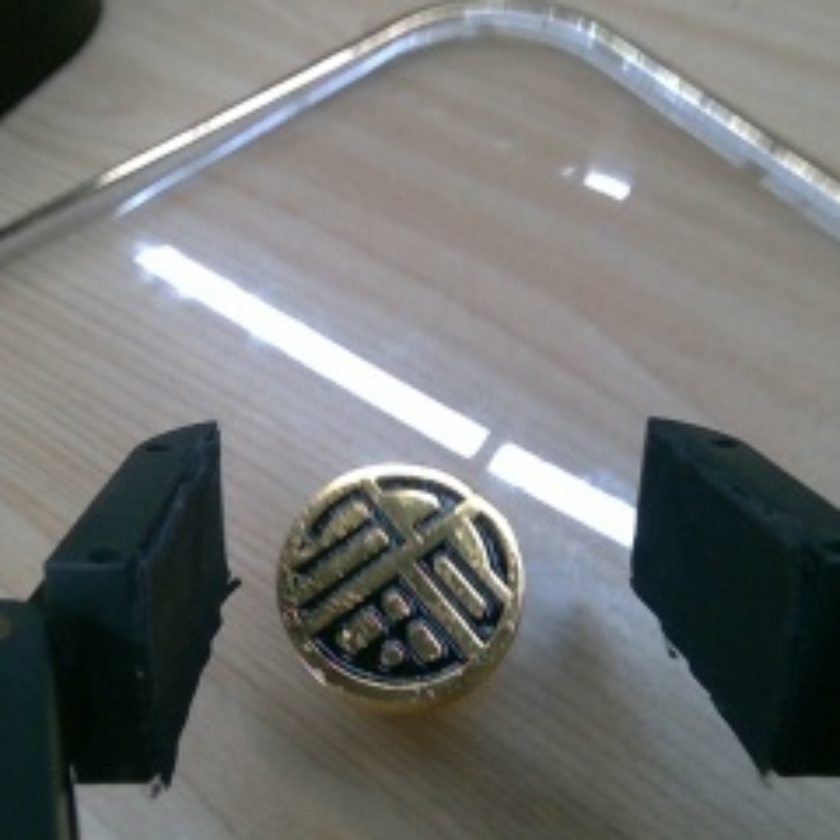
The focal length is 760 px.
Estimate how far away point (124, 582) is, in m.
0.066
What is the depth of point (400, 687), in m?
0.099
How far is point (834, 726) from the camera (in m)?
0.070
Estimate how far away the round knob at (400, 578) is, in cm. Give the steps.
Physical span ≈ 3.1 cm
Endpoints: (400, 467), (400, 705)
Apparent span = 705 - 467 = 238 px
Distance = focal length * physical span / apparent span = 760 * 3.1 / 238 = 9.9 cm
